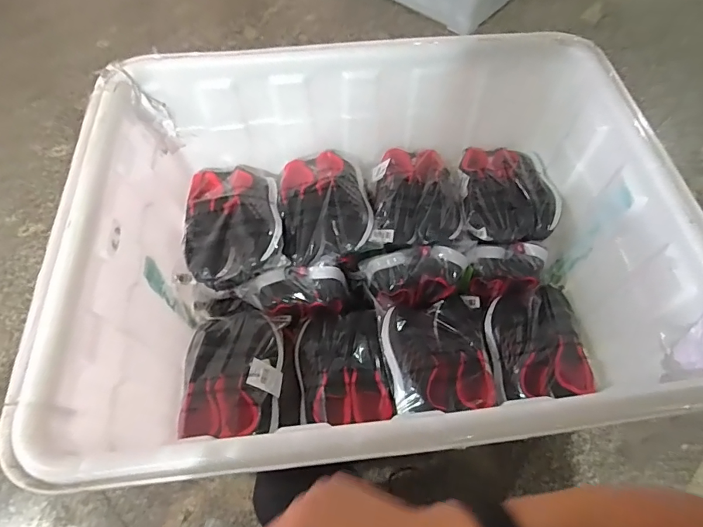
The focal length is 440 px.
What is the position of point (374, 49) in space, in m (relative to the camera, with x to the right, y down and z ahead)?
(0.047, -0.421, 0.875)

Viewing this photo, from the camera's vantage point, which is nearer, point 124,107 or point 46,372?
point 46,372

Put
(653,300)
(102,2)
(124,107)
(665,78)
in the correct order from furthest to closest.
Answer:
(102,2)
(665,78)
(124,107)
(653,300)

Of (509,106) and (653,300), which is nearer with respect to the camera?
(653,300)

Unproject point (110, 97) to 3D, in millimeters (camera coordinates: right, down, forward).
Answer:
(-427, -296, 828)

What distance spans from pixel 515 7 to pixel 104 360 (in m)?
2.18

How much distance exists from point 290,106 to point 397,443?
707 mm

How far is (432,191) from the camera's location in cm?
95.4

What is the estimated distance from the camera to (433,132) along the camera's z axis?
3.393 ft

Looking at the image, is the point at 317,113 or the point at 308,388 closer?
the point at 308,388

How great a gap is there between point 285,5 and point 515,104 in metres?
1.54

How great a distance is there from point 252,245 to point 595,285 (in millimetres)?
687

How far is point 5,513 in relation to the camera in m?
1.11

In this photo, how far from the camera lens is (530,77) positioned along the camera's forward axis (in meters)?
0.90

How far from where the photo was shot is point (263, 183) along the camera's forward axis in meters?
1.01

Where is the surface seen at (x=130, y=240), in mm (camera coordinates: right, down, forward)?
(-376, -39, 791)

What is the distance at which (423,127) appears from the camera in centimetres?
102.0

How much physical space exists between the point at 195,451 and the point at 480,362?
20.76 inches

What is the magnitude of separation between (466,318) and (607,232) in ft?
1.08

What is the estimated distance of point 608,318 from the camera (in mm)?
805

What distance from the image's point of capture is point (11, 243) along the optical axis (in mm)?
1487

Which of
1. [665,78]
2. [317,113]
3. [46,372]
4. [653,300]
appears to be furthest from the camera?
[665,78]

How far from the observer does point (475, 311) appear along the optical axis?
3.169 ft
